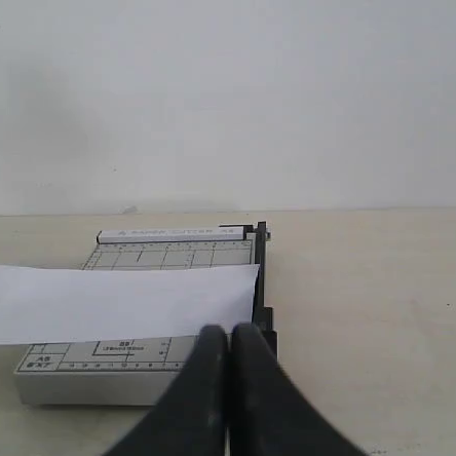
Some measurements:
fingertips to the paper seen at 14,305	378 mm.
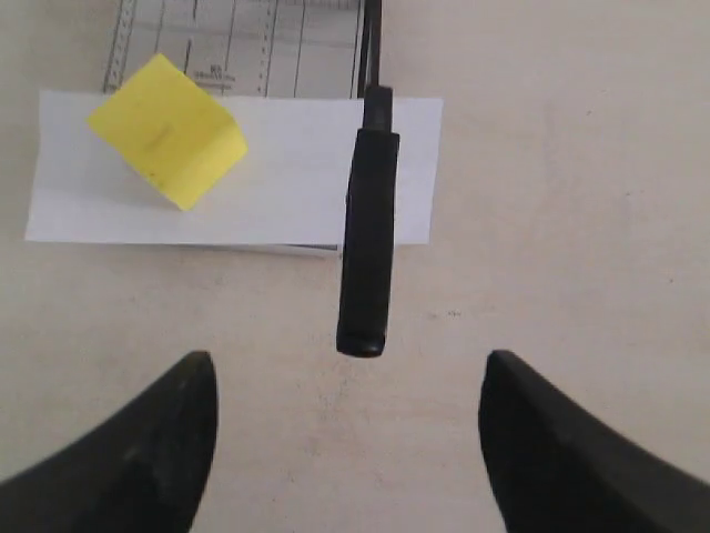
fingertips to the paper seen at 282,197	259 mm.
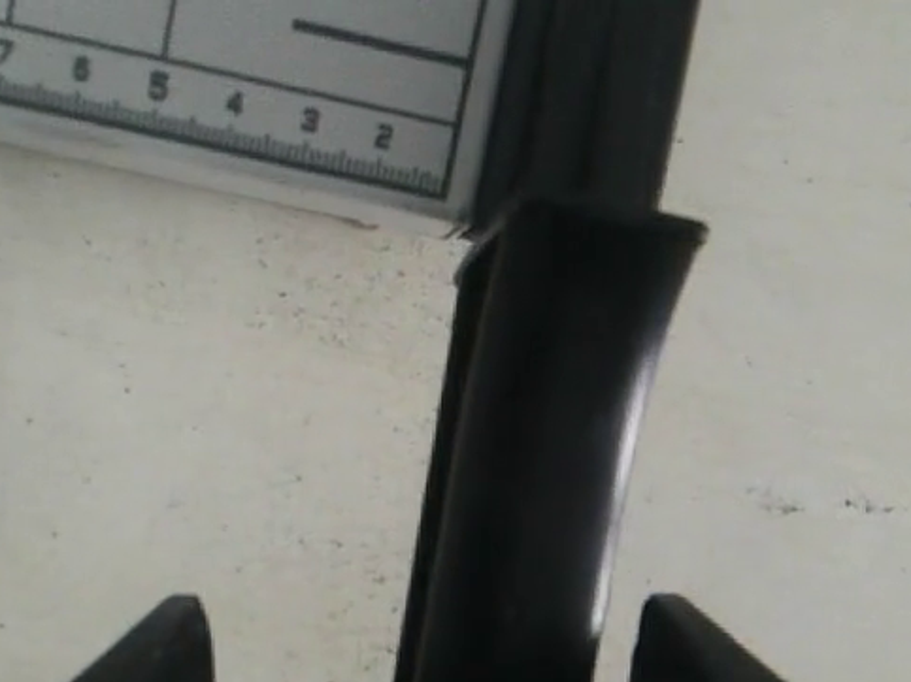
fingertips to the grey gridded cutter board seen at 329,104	74 mm.
